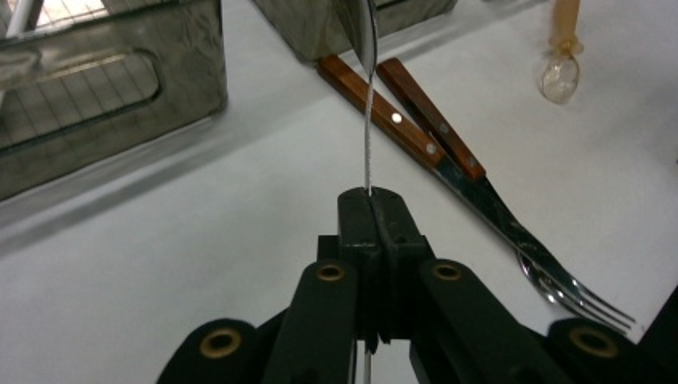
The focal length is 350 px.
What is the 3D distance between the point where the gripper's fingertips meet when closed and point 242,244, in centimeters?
8.1

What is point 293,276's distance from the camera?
16.9cm

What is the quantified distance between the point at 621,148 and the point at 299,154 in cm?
24.2

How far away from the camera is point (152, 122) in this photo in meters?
0.167

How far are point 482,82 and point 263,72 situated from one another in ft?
0.517

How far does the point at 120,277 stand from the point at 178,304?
0.028m

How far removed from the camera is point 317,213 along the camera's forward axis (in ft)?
0.606

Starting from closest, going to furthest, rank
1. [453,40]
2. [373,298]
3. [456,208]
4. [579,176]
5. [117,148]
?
[373,298], [117,148], [456,208], [579,176], [453,40]

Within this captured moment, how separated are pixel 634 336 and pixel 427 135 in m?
0.163

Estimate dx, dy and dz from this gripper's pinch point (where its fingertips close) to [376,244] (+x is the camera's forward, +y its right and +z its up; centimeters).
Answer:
(-3.4, -0.1, -0.4)

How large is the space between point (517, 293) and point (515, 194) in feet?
0.205

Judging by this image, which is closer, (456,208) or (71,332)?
(71,332)

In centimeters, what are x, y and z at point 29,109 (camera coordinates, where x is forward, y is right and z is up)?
(17.1, -15.4, 4.1)

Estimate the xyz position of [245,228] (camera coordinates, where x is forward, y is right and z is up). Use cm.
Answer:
(17.3, -4.7, -1.8)

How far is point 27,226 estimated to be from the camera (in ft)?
0.497

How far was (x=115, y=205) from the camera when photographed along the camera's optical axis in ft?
0.536

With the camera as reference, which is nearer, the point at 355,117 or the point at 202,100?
the point at 202,100

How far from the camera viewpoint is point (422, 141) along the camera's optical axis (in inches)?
8.02

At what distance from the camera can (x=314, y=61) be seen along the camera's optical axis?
0.727 ft

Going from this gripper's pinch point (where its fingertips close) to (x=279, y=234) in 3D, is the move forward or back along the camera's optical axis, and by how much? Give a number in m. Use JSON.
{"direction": "forward", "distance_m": 0.062}

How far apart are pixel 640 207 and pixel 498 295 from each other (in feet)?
0.454

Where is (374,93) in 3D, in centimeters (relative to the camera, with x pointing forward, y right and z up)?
(21.3, 2.2, 6.1)

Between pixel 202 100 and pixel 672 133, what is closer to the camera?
pixel 202 100

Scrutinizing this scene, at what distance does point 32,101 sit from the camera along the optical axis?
173 mm

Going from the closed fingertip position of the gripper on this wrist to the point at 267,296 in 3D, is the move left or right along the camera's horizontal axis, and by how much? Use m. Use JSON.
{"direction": "left", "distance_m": 0.043}

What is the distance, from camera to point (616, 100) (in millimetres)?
280

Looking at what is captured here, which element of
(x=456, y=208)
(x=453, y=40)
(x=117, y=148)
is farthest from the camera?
(x=453, y=40)
